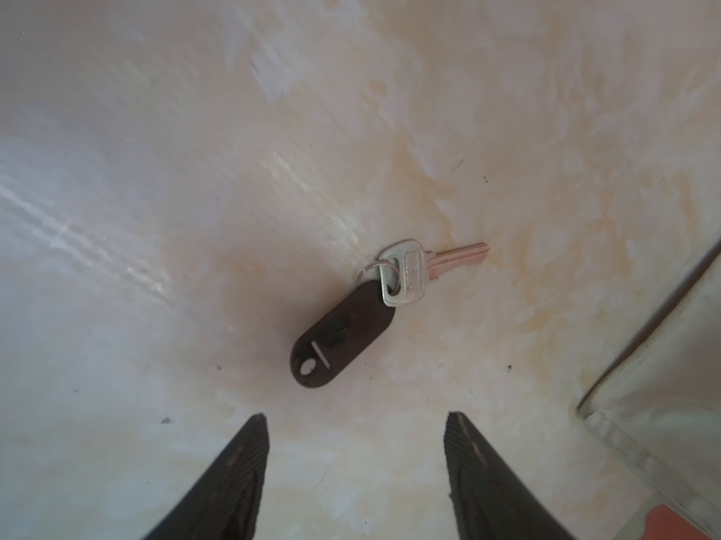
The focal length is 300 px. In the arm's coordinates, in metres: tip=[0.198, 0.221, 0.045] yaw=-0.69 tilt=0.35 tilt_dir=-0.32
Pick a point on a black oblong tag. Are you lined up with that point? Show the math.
Black oblong tag: pixel (341, 340)
Where the gripper would land: (331, 375)
Offset right in the picture ≈ 0.005 m
Offset up in the picture ≈ 0.013 m
Picture right, in the arm's axes = (cos(yaw), sin(yaw)) = (cos(-0.69), sin(-0.69)) = (0.771, -0.637)
Picture up, in the arm's axes = (-sin(yaw), cos(yaw)) = (0.637, 0.771)
Move = offset right × picture right + offset up × picture up = 0.005 × (0.771, -0.637) + 0.013 × (0.637, 0.771) = (0.012, 0.007) m
Goal = tip + move = (0.198, 0.221) + (0.012, 0.007) = (0.210, 0.228) m
Distance to move = √(0.012² + 0.007²) = 0.014 m
Lined up (within 0.02 m)? 0.014 < 0.02, so yes
